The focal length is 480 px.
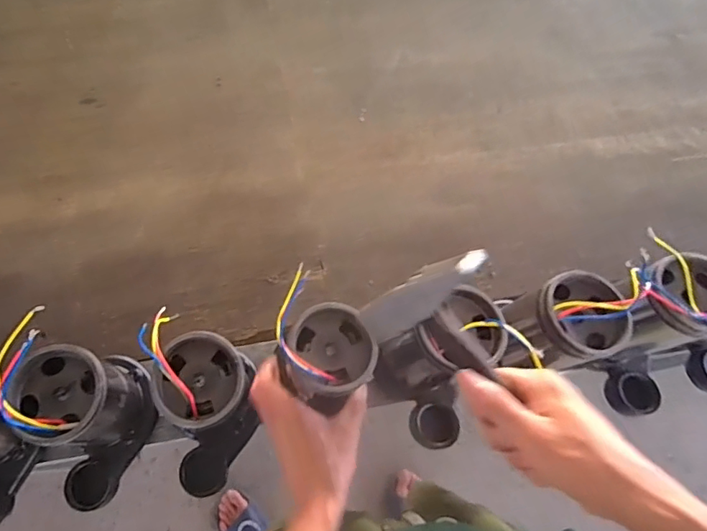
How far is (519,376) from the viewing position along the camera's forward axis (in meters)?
0.383

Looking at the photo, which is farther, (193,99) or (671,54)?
(671,54)

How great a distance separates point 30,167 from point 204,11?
0.429 metres

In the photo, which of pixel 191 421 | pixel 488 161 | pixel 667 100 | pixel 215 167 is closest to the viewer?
pixel 191 421

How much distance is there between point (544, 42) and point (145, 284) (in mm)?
857

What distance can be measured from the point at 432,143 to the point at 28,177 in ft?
2.153

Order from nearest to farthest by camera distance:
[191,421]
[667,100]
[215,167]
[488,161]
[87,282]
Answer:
[191,421]
[87,282]
[215,167]
[488,161]
[667,100]

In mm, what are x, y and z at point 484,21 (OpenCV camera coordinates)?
(257, -496, 986)

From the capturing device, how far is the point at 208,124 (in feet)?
2.530

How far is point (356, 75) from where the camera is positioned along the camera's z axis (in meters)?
0.836

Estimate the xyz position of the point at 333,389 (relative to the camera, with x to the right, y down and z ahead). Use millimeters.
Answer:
(-24, 120, 478)

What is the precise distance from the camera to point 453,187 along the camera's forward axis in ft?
2.660

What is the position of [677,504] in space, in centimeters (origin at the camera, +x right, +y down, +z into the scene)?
(19.8, 14.7, 34.1)

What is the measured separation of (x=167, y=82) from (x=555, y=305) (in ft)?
2.253

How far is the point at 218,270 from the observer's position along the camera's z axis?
0.691m

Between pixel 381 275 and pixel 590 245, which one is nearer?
pixel 381 275

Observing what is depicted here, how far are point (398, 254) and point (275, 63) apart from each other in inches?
15.90

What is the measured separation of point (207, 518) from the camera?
125.5 cm

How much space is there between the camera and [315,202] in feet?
2.377

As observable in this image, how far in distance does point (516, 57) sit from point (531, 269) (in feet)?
1.405

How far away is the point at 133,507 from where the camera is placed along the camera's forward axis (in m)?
1.231

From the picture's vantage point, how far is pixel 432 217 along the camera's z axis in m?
0.784

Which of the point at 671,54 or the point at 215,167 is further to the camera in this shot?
the point at 671,54
